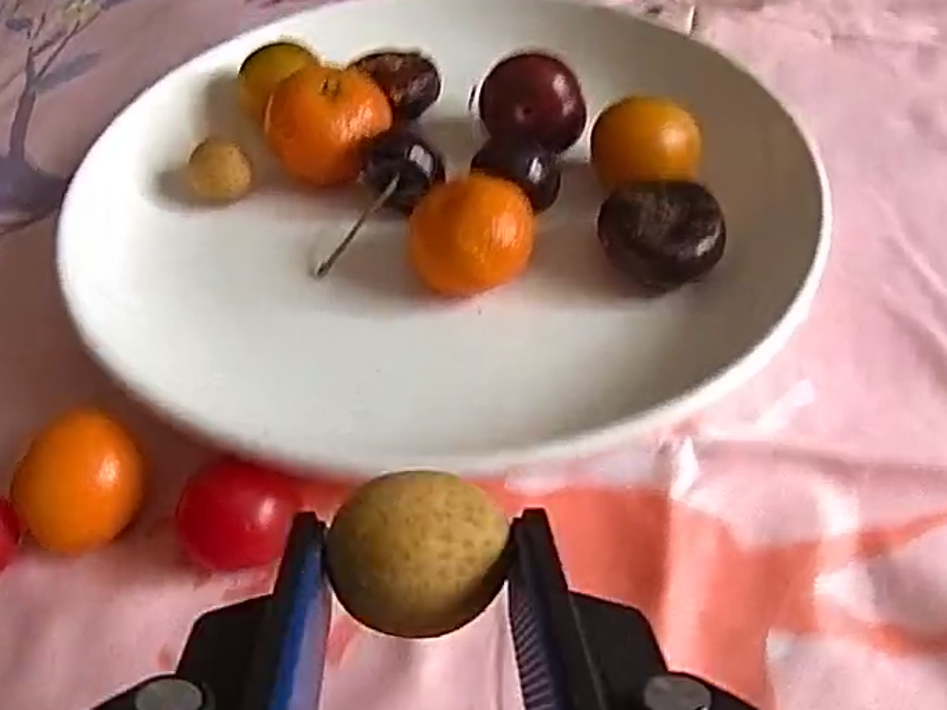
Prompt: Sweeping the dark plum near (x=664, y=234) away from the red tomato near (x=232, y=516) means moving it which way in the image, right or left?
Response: right

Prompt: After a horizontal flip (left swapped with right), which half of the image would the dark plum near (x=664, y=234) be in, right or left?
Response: left

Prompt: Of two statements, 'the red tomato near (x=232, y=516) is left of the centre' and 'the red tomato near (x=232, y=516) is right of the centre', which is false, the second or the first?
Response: the second

